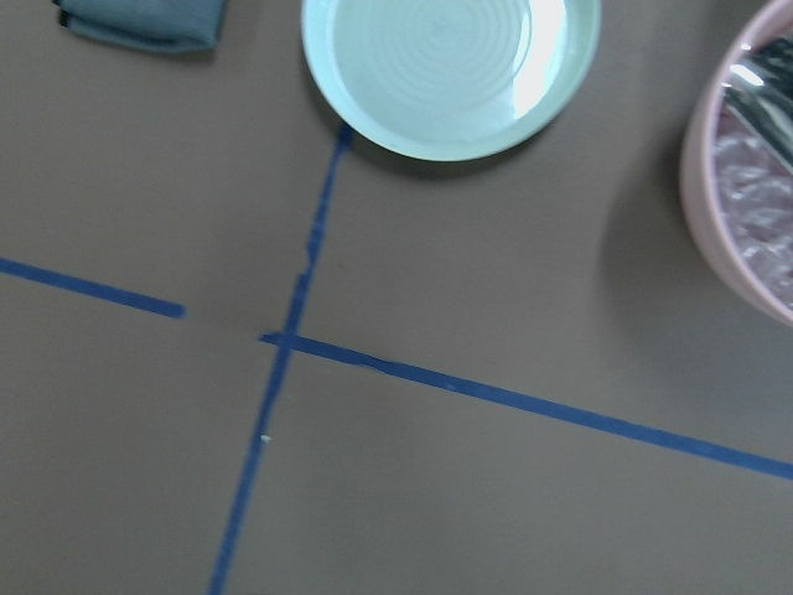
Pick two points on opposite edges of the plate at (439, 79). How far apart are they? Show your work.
True size: about 17.2 cm
Edge pixels: (315, 80), (581, 80)
Size in the image = 581 - 315 = 266 px
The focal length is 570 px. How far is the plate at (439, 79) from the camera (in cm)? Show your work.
Distance from the camera = focal length * true size / size in the image = 570 * 17.2 / 266 = 36.9 cm
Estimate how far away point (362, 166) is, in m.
0.385
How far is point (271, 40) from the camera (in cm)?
38.9
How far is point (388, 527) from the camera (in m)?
0.380
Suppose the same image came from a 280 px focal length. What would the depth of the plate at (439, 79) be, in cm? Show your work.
Distance from the camera = focal length * true size / size in the image = 280 * 17.2 / 266 = 18.1 cm
